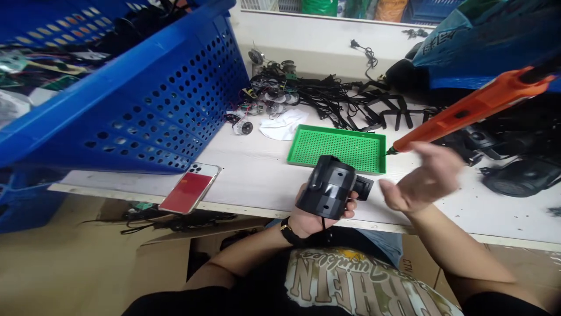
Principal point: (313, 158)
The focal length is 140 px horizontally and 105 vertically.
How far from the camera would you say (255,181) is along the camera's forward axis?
14.14 inches

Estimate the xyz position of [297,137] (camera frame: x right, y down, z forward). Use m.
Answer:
(-0.045, -0.079, 0.395)

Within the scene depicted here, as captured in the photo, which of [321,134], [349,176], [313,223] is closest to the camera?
[349,176]

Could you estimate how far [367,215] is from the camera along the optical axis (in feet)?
1.076

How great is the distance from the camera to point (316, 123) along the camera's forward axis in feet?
1.405

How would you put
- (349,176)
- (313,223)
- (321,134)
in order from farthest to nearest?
1. (321,134)
2. (313,223)
3. (349,176)

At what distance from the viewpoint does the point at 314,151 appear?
0.385m

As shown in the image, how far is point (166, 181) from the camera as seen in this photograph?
34.1 cm

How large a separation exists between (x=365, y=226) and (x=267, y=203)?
233 millimetres

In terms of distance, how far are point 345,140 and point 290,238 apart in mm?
329

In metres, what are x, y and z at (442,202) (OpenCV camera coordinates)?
(0.325, 0.142, 0.353)

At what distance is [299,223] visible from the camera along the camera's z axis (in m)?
0.253

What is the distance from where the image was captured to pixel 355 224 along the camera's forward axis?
312 millimetres

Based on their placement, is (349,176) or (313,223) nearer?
(349,176)

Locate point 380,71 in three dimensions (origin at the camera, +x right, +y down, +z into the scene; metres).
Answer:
(0.259, -0.449, 0.543)

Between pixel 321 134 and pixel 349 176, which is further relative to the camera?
pixel 321 134

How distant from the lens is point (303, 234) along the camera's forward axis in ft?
0.834

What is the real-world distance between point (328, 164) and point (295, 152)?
0.594ft

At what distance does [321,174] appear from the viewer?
0.210 m

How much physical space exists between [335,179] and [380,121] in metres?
0.350

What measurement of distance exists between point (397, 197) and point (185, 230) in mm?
1061

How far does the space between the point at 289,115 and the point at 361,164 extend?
0.271m
